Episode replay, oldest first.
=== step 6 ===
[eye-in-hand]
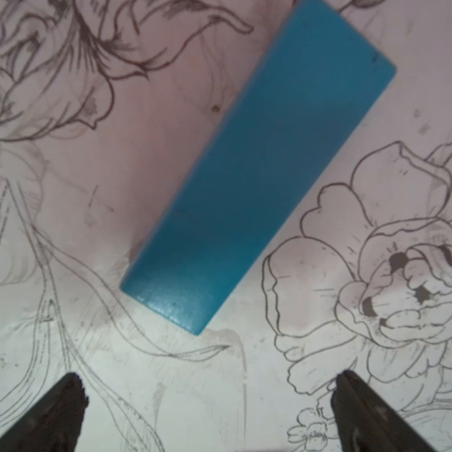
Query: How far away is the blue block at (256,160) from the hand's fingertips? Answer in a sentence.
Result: Measured at the fingertips, my distance to the blue block at (256,160) is 2.7 in.
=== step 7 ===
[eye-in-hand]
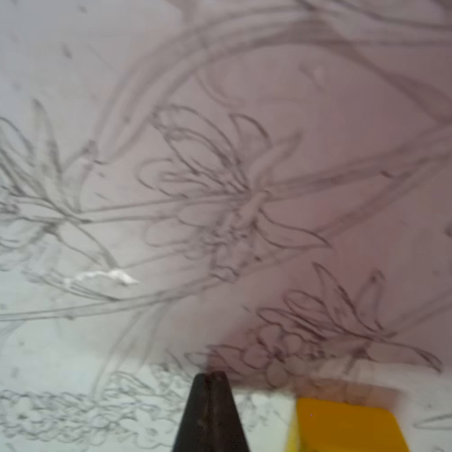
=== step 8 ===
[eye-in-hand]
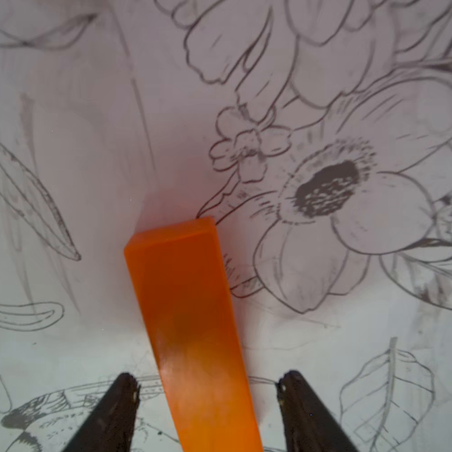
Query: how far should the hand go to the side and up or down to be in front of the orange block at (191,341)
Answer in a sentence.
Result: Lining the jaws up with the orange block at (191,341) requires a translation of 0.3 in to the left and 0.4 in up.
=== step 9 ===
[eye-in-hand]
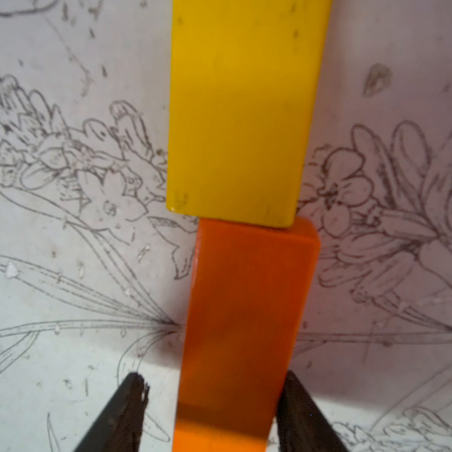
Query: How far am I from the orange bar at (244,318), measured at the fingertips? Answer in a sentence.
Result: The straight-line distance between the gripper tips and the orange bar at (244,318) is 1.3 in.
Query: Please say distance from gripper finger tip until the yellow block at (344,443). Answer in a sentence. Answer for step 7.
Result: From the fingertips, the distance to the yellow block at (344,443) comes to 1.6 in.
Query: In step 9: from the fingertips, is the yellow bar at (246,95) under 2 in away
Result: no
